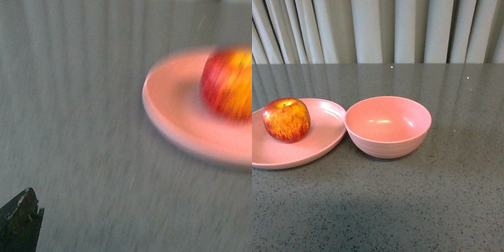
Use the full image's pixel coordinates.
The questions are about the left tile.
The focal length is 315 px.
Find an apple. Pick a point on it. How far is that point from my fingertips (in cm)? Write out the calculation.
Where the fingertips would meet: at (161, 192), depth: about 10.2 cm
Apple: at (237, 83), depth: about 28.5 cm
Forward = object depth - fingertip depth = 28.5 - 10.2 = 18.3 cm
Right of the fingertips: about 8.5 cm
Down from the fingertips: about -6.0 cm
Distance = sqrt(forward^2 + right^2 + down^2) = sqrt(18.3^2 + 8.5^2 + (-6.0)^2) = 21.1 cm
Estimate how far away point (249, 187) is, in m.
0.26
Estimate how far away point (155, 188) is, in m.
0.26
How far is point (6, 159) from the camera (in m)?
0.29
